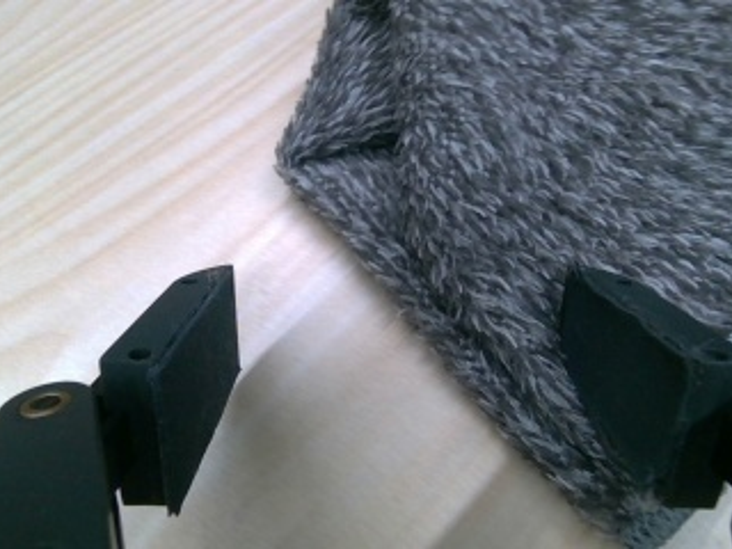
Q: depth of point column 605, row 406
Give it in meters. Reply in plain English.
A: In this image, the depth of point column 605, row 406 is roughly 0.081 metres.
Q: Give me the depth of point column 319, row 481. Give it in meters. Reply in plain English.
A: From where the picture was taken, point column 319, row 481 is about 0.100 metres away.
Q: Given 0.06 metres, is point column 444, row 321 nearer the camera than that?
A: no
